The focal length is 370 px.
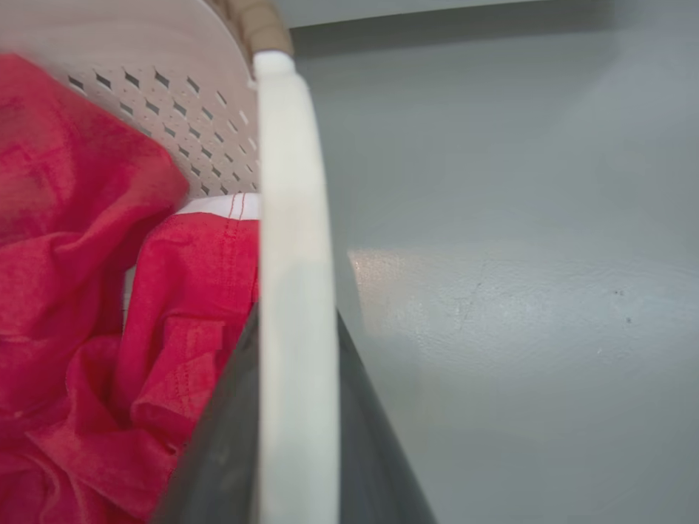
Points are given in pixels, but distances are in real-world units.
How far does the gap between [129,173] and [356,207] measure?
12.0cm

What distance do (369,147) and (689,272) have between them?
0.174m

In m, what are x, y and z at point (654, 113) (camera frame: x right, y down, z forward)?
(0.156, -0.076, 0.205)

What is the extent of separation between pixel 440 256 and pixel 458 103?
0.087 metres

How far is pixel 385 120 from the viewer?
0.223 meters

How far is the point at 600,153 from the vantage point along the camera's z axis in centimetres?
20.6

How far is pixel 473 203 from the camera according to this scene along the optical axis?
21.1 centimetres

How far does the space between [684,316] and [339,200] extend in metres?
0.184

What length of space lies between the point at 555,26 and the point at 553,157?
75mm

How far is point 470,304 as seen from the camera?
8.03 inches

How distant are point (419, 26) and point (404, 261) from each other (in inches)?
5.45

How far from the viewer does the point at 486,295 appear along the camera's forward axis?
20.3cm

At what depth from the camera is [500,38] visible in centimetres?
22.2

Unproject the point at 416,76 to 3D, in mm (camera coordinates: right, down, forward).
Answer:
(38, -107, 224)

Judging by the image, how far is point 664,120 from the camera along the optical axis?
0.204 m

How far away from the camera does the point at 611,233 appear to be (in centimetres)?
19.9

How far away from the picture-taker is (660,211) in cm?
19.8

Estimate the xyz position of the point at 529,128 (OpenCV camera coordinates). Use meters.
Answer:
(0.096, -0.072, 0.212)
